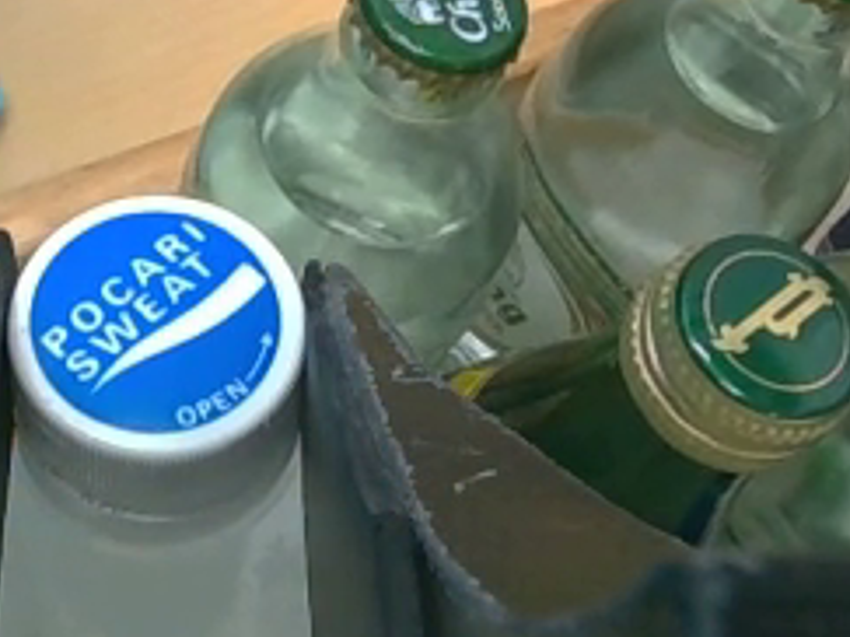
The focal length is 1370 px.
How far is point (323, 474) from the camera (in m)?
0.11
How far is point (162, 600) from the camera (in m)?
0.15
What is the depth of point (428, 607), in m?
0.06
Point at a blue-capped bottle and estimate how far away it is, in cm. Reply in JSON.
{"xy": [162, 362], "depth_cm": 12.6}
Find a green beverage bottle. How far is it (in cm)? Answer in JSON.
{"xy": [362, 141], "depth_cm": 22.8}
